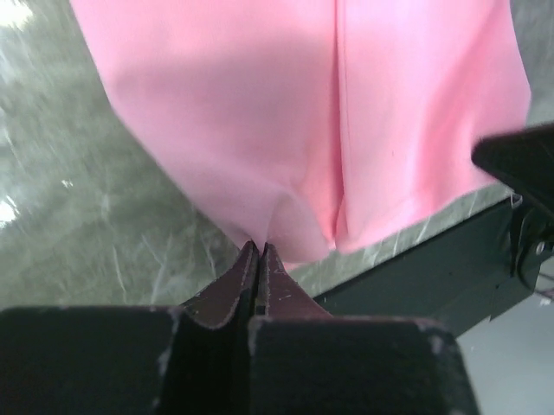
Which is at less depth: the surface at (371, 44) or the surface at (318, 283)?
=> The surface at (371, 44).
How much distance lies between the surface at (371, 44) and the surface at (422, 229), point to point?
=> Roughly 13.1 centimeters.
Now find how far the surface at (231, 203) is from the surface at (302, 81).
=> Roughly 6.5 centimeters.
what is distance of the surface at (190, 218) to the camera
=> Roughly 15.8 centimeters.
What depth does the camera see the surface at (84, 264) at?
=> Roughly 14.3 centimeters.
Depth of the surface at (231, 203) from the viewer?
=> Roughly 15.5 centimeters.
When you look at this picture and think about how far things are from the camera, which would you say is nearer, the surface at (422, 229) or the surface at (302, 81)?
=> The surface at (302, 81).
